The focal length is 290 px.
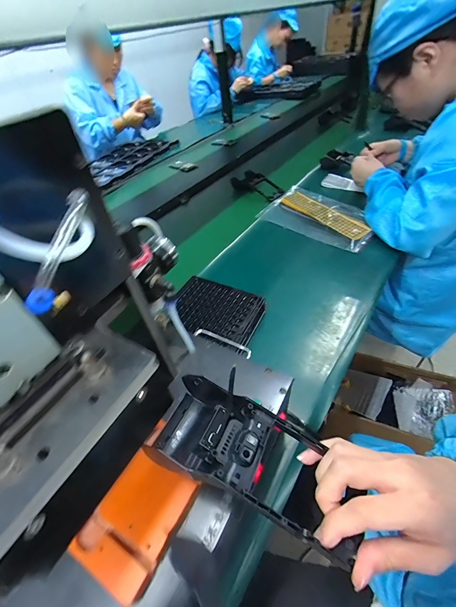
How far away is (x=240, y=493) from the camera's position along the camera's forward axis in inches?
8.21

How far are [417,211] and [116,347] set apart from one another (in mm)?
668

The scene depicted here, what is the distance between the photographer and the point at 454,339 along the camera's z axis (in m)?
1.33

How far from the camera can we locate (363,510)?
7.74 inches

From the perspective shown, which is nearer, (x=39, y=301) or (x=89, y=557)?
(x=39, y=301)

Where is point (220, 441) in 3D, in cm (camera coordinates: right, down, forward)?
(-0.7, 11.7, 24.1)

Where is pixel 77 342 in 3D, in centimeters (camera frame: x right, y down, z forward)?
(-10.7, 2.8, 20.4)

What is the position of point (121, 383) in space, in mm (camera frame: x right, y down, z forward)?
(-69, 52, 187)

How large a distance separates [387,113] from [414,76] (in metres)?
0.37

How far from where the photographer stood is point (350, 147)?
1.25 meters

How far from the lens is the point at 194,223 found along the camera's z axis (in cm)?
98.2

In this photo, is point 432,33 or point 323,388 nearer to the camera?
point 323,388

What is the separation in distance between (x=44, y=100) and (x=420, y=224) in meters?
2.54

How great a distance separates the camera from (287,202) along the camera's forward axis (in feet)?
2.67

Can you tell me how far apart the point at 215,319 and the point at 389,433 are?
23.60 inches

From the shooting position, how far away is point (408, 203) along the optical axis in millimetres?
610

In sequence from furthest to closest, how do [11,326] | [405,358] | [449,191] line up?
[405,358] > [449,191] > [11,326]

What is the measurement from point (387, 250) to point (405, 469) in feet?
1.88

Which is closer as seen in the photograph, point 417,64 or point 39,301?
point 39,301

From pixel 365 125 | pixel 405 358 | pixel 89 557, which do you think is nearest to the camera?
pixel 89 557

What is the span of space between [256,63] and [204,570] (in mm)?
2708

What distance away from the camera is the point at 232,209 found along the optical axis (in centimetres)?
86.1

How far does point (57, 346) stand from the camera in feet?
0.58
